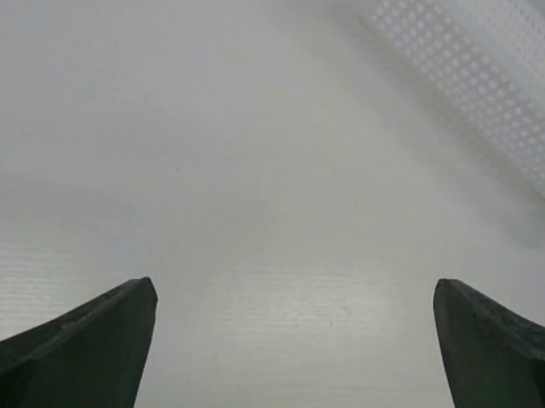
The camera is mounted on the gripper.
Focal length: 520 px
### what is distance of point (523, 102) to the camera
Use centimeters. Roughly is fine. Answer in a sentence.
The distance from the camera to point (523, 102) is 39 centimeters.

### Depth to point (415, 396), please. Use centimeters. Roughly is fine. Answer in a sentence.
The distance from the camera to point (415, 396) is 39 centimeters.

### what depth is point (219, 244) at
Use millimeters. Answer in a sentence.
From where the picture was taken, point (219, 244) is about 369 millimeters away.

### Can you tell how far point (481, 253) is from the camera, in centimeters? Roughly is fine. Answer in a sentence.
From the viewpoint of this photo, point (481, 253) is 45 centimeters away.

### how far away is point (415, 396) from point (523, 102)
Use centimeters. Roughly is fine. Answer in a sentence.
A straight line from point (523, 102) to point (415, 396) would be 25 centimeters long.

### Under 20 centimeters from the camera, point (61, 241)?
No

